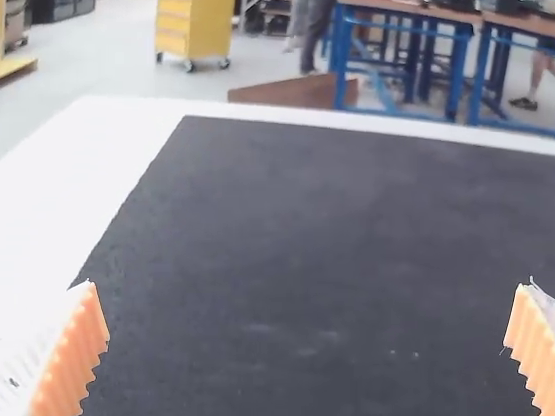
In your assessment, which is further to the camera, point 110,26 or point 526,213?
point 110,26

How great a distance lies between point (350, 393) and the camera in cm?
38.4

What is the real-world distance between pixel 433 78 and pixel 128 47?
3212 millimetres

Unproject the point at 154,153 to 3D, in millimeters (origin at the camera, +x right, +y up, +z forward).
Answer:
(-183, 80, 797)

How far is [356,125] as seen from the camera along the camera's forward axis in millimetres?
999

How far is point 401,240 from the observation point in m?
0.608

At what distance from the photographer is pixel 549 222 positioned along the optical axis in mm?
681

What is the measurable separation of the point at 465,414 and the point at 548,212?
1.498 ft

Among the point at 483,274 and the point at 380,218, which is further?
the point at 380,218

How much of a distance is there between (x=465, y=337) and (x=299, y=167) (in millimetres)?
402

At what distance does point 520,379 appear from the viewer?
0.398 m

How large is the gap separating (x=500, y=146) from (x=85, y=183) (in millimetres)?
740

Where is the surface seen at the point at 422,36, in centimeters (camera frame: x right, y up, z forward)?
(116.2, 139.7, 417.5)

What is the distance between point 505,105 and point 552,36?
5.962ft

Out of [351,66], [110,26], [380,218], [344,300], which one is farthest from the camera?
[110,26]

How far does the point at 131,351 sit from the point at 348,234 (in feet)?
0.975

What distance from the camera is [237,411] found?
1.183 ft

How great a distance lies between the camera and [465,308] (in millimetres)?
490

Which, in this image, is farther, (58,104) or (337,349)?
(58,104)

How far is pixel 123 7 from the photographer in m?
7.697

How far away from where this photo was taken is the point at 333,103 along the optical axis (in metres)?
3.077

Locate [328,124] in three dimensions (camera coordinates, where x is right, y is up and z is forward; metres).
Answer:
(0.091, 0.150, 0.985)

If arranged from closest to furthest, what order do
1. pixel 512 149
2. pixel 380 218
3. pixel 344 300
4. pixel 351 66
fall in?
pixel 344 300
pixel 380 218
pixel 512 149
pixel 351 66
